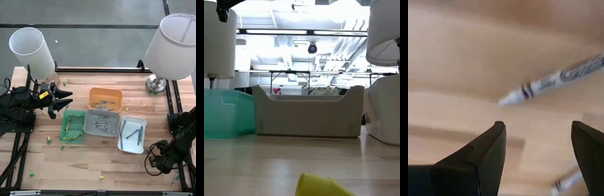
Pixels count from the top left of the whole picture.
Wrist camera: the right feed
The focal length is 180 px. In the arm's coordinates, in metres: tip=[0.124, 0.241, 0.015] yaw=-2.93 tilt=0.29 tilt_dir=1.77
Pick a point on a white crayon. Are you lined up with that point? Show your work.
White crayon: at (570, 71)
Going straight down, the gripper lands at: (539, 101)
Offset right in the image ≈ 0.020 m
Offset up in the image ≈ 0.024 m
Image right, in the arm's axes = (cos(yaw), sin(yaw)) = (cos(-2.93), sin(-2.93)) = (-0.978, -0.210)
Image up, in the arm's axes = (-sin(yaw), cos(yaw)) = (0.210, -0.978)
Move = offset right · image right + offset up · image up = 0.020 · (-0.978, -0.210) + 0.024 · (0.210, -0.978) = (-0.015, -0.028) m
New position = tip + move = (0.124, 0.241) + (-0.015, -0.028) = (0.109, 0.213) m
Length of the move = √((-0.015)² + (-0.028)²) = 0.032 m
Lined up (within 0.02 m)? 0.032 ≥ 0.02, so no
